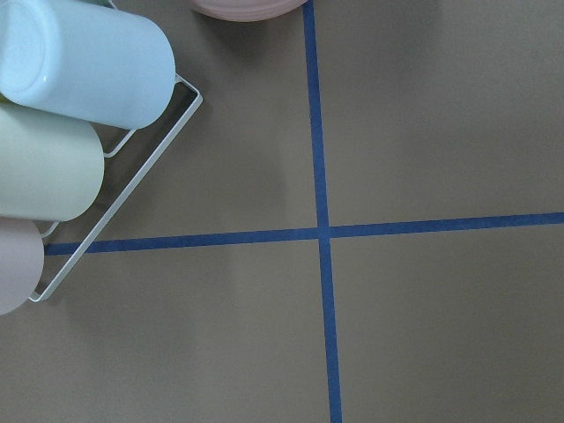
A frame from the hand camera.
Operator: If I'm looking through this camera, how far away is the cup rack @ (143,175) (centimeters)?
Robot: 35.8 cm.
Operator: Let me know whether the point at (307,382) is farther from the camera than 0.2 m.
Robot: Yes.
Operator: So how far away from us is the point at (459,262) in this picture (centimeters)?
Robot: 35.2 cm.
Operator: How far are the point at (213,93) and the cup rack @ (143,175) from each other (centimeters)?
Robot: 9.5 cm.
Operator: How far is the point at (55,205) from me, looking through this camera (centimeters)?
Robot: 25.2 cm.
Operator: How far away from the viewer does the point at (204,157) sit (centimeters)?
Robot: 36.1 cm.
